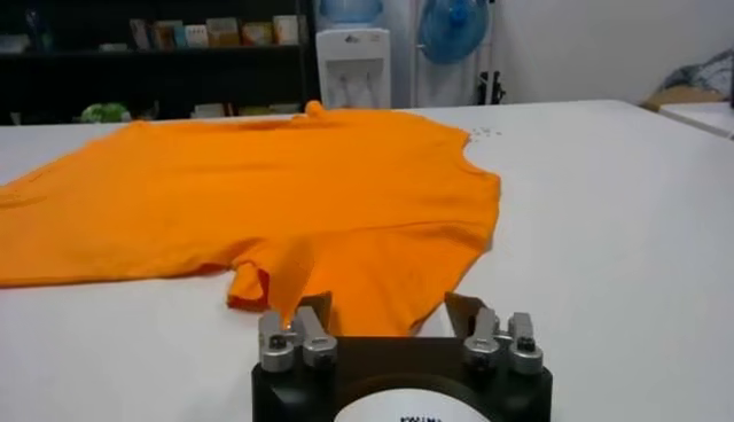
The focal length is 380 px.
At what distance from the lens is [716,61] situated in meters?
1.799

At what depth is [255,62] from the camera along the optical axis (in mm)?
1862

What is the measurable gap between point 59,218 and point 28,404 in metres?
0.231

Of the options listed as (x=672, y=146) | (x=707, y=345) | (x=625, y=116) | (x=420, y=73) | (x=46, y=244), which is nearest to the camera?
(x=707, y=345)

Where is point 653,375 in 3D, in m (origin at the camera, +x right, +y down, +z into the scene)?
(0.138, 0.080, 0.182)

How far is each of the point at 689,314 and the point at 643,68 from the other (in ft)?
7.246

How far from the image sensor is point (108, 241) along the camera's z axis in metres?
0.312

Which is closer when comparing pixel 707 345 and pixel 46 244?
pixel 707 345

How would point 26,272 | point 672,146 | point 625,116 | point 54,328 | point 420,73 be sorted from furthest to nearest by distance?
point 420,73 → point 625,116 → point 672,146 → point 26,272 → point 54,328

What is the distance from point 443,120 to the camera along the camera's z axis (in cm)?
59.6

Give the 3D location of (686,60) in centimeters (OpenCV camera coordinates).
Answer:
(158.3, -76.5, 187.2)

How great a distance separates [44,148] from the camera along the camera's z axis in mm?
559

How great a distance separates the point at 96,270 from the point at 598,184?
1.467ft

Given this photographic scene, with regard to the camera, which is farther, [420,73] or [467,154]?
[420,73]

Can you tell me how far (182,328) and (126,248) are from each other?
0.123 m

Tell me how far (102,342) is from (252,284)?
8.8 centimetres

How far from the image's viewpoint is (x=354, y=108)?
163.5 centimetres

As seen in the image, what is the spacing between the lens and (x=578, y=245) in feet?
0.921

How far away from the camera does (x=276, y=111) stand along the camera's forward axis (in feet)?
6.153

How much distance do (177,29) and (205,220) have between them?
182.2 cm

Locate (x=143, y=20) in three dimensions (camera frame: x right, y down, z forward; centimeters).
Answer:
(-107.6, -91.0, 176.1)

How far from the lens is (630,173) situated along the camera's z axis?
39.2 cm
